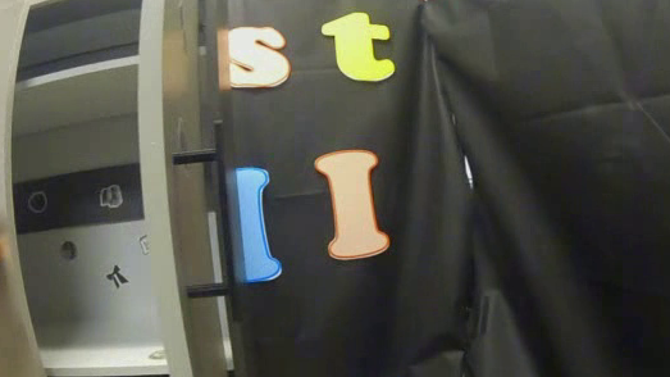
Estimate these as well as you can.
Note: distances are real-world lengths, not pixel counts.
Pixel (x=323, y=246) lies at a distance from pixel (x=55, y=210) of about 68.0cm.
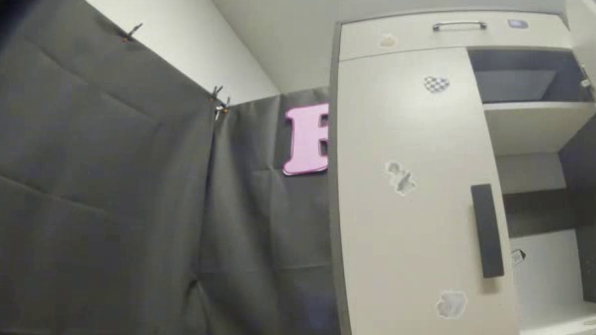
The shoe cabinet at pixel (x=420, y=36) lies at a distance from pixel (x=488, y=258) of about 53.8cm.
